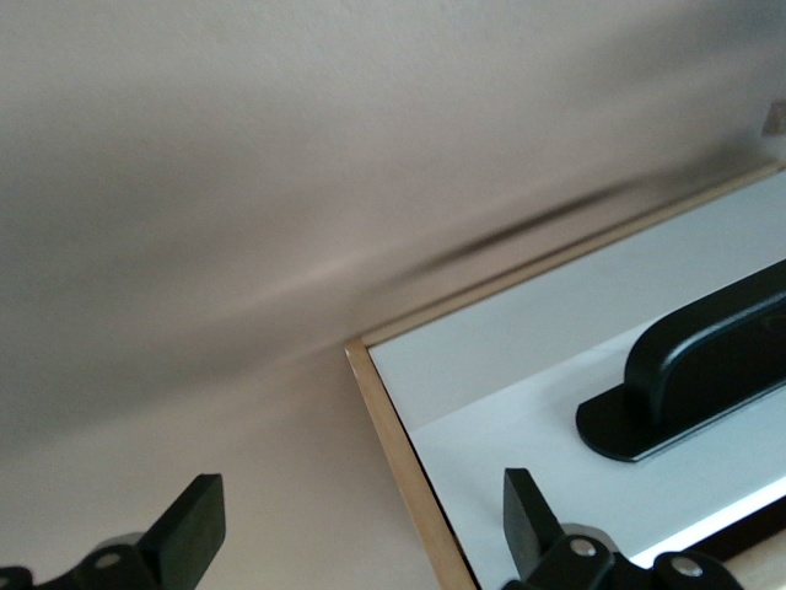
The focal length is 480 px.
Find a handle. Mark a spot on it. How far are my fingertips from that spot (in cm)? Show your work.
Where the fingertips would meet: at (366, 480), depth ≈ 16.4 cm
Handle: at (700, 370), depth ≈ 20.3 cm
Forward = object depth - fingertip depth = 20.3 - 16.4 = 3.9 cm
Right of the fingertips ≈ 14.1 cm
Down from the fingertips ≈ -3.2 cm
Total distance = sqrt(forward^2 + right^2 + down^2) = sqrt(3.9^2 + 14.1^2 + (-3.2)^2) = 15.0 cm
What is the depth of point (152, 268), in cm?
24.7
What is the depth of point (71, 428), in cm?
27.3
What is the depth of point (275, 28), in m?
0.217
